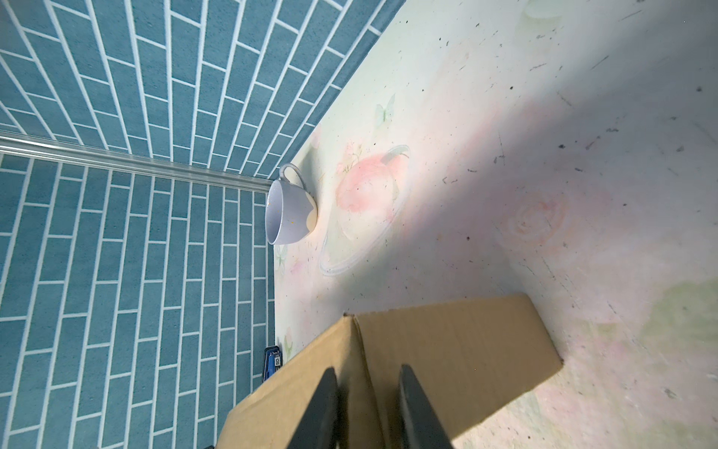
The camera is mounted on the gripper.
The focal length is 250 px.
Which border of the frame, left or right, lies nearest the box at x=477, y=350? right
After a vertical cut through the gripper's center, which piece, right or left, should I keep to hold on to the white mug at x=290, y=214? left
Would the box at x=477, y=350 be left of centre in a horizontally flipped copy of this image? yes
